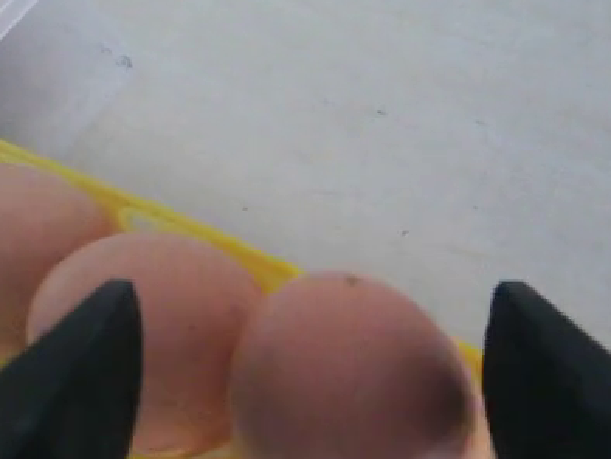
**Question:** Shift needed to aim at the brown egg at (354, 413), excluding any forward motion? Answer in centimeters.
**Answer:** right: 0.5cm; down: 0.2cm

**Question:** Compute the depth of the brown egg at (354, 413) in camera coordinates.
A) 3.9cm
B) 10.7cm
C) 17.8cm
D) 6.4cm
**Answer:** B

